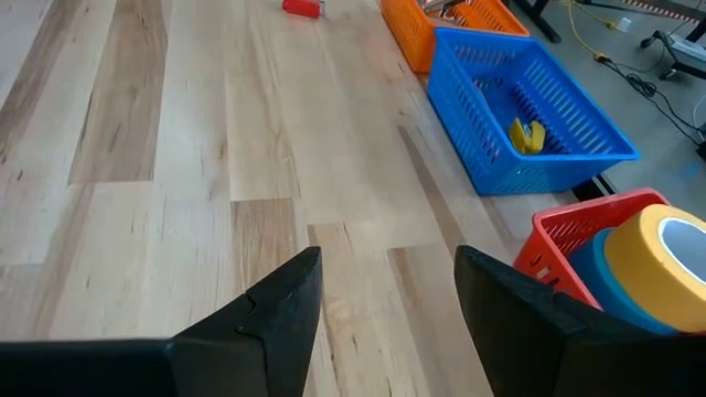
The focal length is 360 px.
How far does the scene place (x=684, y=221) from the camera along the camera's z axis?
0.618 feet

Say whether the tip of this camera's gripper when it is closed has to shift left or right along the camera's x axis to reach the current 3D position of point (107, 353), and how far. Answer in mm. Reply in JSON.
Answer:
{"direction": "left", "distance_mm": 36}

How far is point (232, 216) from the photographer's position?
21.4cm

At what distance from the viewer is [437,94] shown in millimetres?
316

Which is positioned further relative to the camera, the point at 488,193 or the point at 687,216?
the point at 488,193

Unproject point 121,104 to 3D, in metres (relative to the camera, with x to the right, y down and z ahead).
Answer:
(-0.166, -0.066, 0.246)

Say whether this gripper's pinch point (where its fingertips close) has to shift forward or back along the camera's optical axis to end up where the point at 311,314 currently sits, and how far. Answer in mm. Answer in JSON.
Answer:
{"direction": "back", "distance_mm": 19}

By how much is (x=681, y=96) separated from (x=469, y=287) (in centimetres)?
356.6

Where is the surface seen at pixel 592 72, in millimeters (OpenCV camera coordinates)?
(1680, -916, 2557)

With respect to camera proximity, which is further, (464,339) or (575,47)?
(575,47)

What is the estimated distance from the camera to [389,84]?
0.34 meters

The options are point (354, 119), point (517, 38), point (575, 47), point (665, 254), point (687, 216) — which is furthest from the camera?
point (575, 47)

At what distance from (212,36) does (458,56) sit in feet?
0.73

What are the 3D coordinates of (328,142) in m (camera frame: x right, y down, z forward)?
(-0.025, -0.042, 0.271)

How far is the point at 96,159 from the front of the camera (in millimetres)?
216

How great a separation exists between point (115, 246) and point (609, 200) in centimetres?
28.2

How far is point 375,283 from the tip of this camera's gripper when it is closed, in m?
0.10

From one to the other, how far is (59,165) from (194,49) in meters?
0.15

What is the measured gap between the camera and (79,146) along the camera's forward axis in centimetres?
21.8

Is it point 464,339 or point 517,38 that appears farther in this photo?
point 517,38

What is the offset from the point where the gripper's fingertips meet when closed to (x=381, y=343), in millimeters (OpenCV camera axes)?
(0, 58, 80)

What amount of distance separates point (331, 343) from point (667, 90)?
3.49 meters

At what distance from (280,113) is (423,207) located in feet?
0.43

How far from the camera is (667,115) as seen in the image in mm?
2416

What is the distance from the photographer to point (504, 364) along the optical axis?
77mm

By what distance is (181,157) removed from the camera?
0.23 metres

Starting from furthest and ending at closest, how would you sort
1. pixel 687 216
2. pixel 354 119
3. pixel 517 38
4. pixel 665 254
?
pixel 517 38, pixel 354 119, pixel 687 216, pixel 665 254
